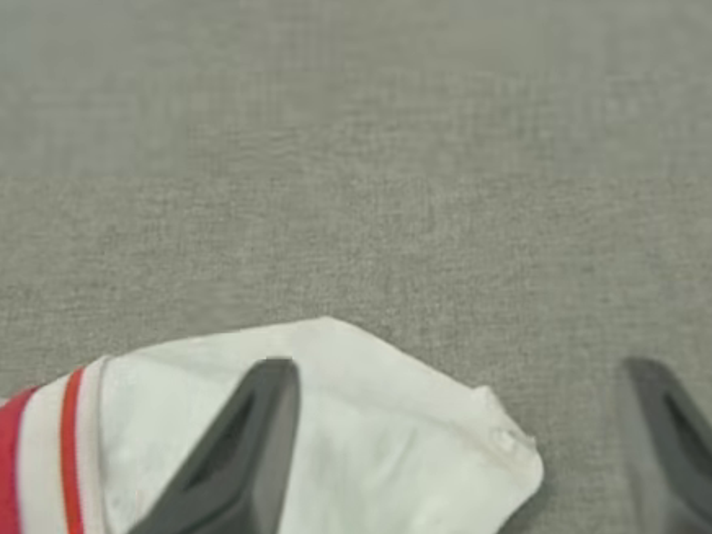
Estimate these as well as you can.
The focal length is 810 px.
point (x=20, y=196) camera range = 29.3 centimeters
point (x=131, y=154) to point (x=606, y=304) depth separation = 7.3 centimeters
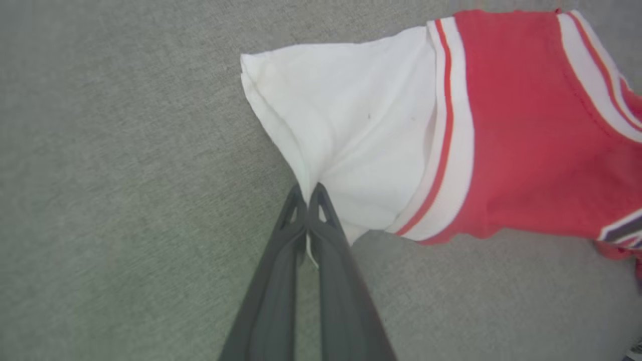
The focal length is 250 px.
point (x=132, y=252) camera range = 12.1 centimeters
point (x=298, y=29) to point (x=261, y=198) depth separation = 2.2 centimeters
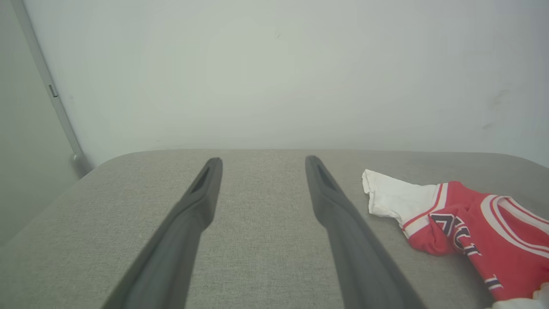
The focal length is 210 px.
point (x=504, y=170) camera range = 44.9 centimeters
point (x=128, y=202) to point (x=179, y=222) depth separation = 25.8 centimeters
